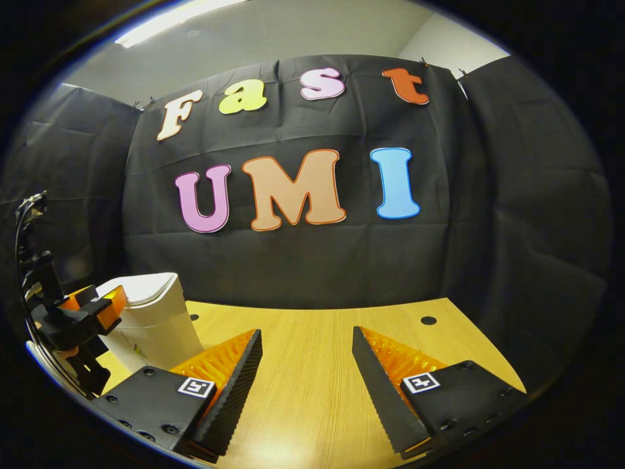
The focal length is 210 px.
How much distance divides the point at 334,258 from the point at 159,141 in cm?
108.4

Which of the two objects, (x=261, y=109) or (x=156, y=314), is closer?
(x=156, y=314)

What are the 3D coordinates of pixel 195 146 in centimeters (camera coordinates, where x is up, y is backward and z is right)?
(45.8, -76.8, -50.0)

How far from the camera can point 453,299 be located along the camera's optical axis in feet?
2.211

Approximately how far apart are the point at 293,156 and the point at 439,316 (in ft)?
2.507

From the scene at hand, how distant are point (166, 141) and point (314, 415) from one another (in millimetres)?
1282

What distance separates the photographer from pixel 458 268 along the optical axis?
0.665 meters

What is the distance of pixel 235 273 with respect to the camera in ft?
2.520

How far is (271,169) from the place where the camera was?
72.6 centimetres

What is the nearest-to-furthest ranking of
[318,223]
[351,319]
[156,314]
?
[156,314] < [351,319] < [318,223]

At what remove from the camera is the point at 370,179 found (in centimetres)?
69.0

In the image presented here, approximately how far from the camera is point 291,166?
2.354ft

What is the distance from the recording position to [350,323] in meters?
0.561

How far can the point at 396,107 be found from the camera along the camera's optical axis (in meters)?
0.667

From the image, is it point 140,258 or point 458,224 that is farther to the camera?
point 140,258

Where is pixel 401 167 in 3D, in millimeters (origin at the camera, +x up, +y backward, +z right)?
(271, -674, 311)

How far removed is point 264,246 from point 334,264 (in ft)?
0.844

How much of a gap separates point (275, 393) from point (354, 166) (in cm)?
75.9

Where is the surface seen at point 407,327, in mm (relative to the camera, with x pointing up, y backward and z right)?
(-281, -492, 268)

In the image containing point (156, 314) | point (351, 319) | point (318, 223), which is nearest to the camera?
point (156, 314)

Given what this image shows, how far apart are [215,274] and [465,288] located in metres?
1.008

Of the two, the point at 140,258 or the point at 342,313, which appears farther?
the point at 140,258

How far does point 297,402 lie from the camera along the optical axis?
271 millimetres
